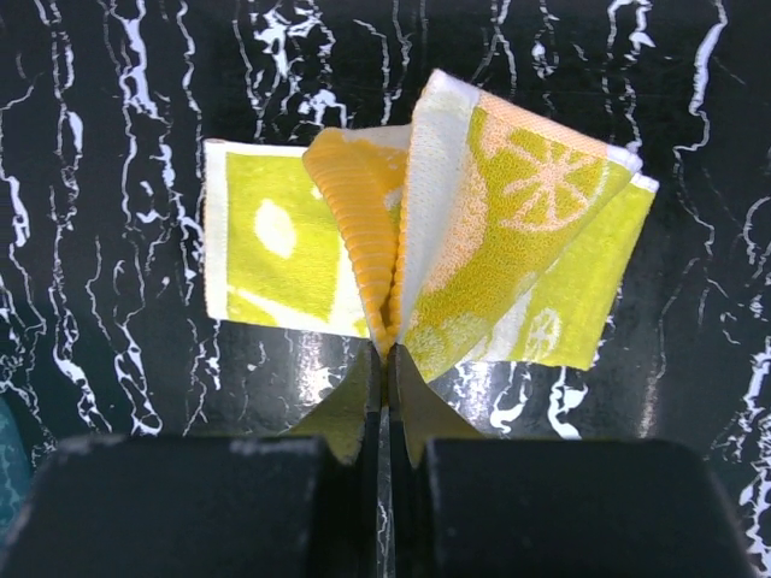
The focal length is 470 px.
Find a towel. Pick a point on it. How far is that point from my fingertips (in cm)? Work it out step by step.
Where the fingertips would meet: at (384, 355), depth ≈ 14.9 cm
Towel: at (477, 225), depth ≈ 18.6 cm
Ahead = object depth - fingertip depth = 18.6 - 14.9 = 3.7 cm
Right of the fingertips ≈ 3.6 cm
Down from the fingertips ≈ -4.6 cm
Straight-line distance = sqrt(ahead^2 + right^2 + down^2) = sqrt(3.7^2 + 3.6^2 + (-4.6)^2) = 6.9 cm
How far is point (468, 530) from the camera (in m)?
0.031
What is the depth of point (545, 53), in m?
0.278
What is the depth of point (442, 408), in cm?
9.3
